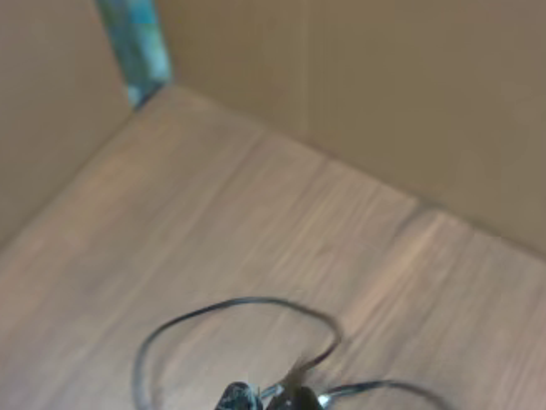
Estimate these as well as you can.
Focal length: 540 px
- If I'm looking through this camera, how far away is pixel (455, 285), in centimetres? A rough figure will do. Format: JSON
- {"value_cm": 57}
- If I'm looking through this camera, how far away is pixel (177, 355), in centimetres? A rough figure will do. Format: JSON
- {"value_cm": 55}
- If I'm looking through this camera, how far away is pixel (530, 145), in centimetres? A rough figure will do. Format: JSON
- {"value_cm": 48}
- If I'm looking through this camera, how far away is pixel (197, 200), in centimetres? A rough figure will do. Format: JSON
- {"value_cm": 65}
- If I'm looking through this camera, how far away is pixel (225, 352), in centimetres? A rough figure will do. Format: JSON
- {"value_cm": 55}
- If I'm looking through this camera, how far away is pixel (263, 107), in centimetres? A rough figure will do. Format: JSON
- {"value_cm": 67}
